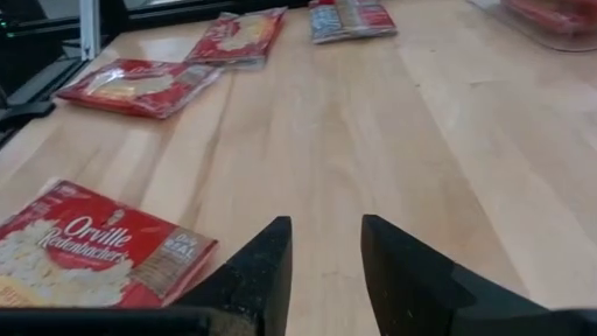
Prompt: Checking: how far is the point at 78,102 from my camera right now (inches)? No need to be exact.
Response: Maybe 16 in.

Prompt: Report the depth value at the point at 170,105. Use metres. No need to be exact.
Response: 0.37 m.

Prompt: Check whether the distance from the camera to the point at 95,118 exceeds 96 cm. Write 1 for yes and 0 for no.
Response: 0

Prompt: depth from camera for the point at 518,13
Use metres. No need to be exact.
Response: Roughly 0.45 m from the viewpoint.

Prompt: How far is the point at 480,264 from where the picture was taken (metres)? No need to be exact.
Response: Approximately 0.20 m.

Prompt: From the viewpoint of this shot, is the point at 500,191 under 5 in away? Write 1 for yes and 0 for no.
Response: 0

